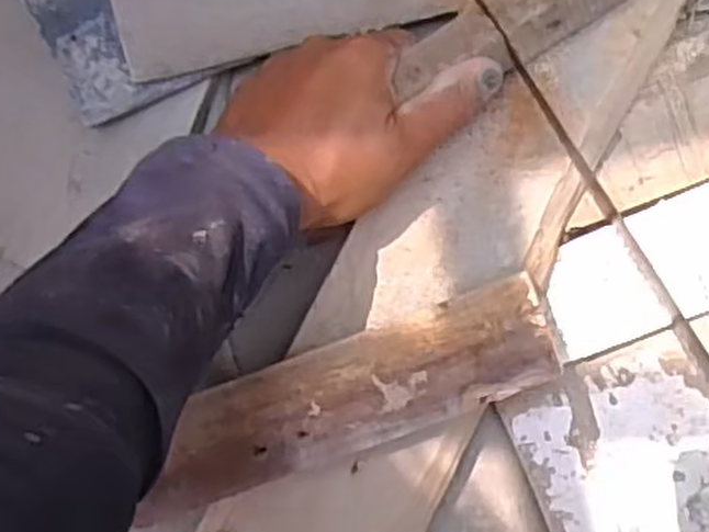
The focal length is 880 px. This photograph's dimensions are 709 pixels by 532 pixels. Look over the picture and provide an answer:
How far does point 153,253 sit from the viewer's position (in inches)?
13.09

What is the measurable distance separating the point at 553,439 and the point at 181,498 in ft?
0.659

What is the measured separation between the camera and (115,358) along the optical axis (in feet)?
0.978

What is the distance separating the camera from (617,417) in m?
0.476

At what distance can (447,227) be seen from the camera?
46.1cm

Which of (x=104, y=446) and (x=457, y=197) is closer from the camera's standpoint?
(x=104, y=446)

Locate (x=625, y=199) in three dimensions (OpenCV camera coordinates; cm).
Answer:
(14.5, -3.6, 45.8)

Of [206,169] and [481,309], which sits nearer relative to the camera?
[206,169]

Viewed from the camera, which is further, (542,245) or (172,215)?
(542,245)

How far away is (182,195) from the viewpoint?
0.354 m

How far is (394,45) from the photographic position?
435 mm

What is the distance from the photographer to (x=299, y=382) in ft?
1.463

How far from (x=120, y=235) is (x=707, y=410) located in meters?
0.321

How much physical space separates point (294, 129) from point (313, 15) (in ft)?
0.306

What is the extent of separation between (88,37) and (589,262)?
293mm

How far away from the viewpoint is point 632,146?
0.457 meters

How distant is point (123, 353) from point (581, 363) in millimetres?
271

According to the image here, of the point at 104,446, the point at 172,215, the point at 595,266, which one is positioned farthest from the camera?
the point at 595,266

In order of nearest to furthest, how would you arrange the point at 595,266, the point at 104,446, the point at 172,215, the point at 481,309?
the point at 104,446, the point at 172,215, the point at 481,309, the point at 595,266

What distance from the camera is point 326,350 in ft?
1.445

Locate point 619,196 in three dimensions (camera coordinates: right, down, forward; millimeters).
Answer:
(142, -37, 458)

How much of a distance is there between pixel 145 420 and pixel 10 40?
287 millimetres

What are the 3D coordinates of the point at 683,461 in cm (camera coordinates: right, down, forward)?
(18.3, 10.9, 47.1)
